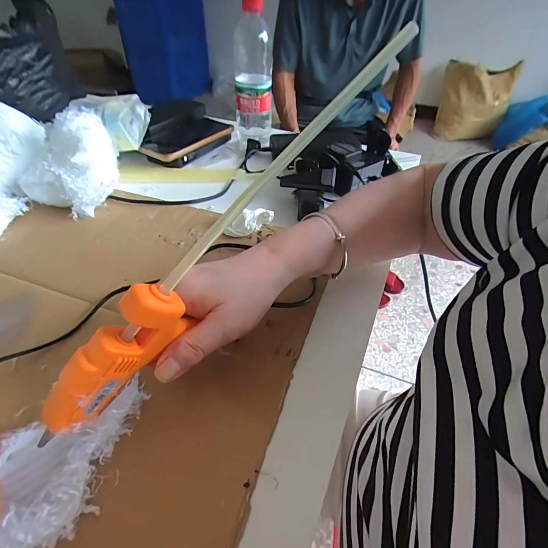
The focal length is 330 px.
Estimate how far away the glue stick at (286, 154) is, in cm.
18.6
